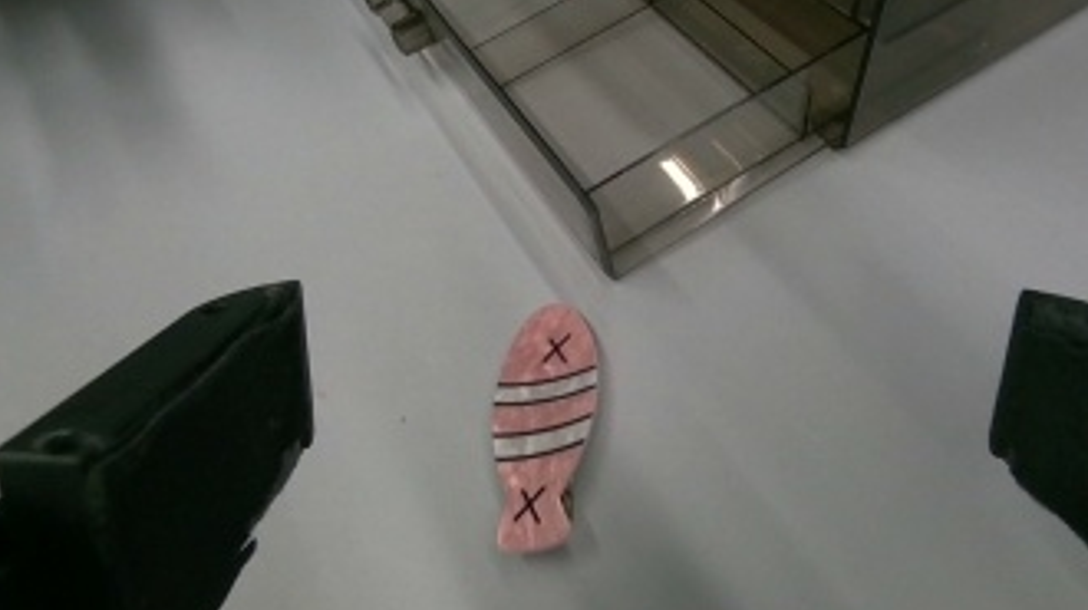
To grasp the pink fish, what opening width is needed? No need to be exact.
The estimated width of the pink fish is 2 cm.
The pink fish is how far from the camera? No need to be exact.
From the look of it, the pink fish is 16 cm from the camera.
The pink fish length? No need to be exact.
The true length of the pink fish, not its pixel size, is 5 cm.
